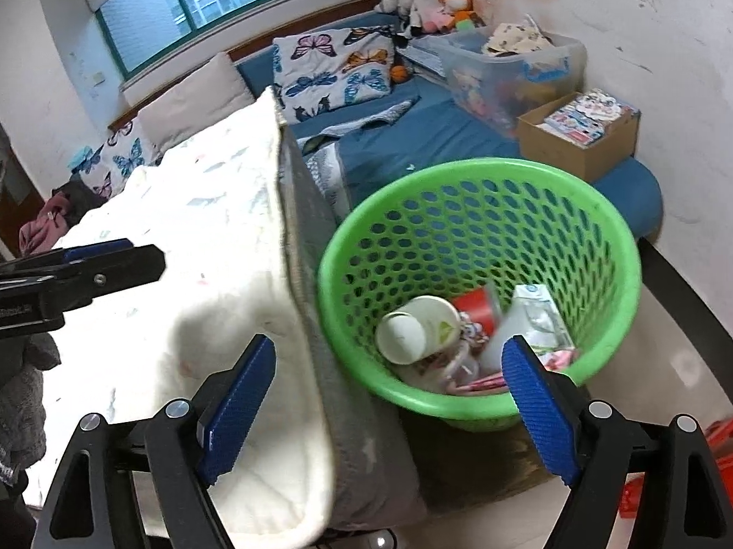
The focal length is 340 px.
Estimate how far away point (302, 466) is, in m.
0.148
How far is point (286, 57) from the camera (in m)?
1.383
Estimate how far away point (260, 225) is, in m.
0.310
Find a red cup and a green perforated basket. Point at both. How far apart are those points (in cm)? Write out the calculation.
Red cup: at (478, 307), depth ~ 36.7 cm
Green perforated basket: at (451, 228), depth ~ 39.8 cm
Offset across the image ~ 9.4 cm
Depth offset = 39.8 - 36.7 = 3.1 cm
Straight-line distance = sqrt(offset across the image**2 + depth offset**2) = sqrt(9.4**2 + 3.1**2) = 9.9 cm
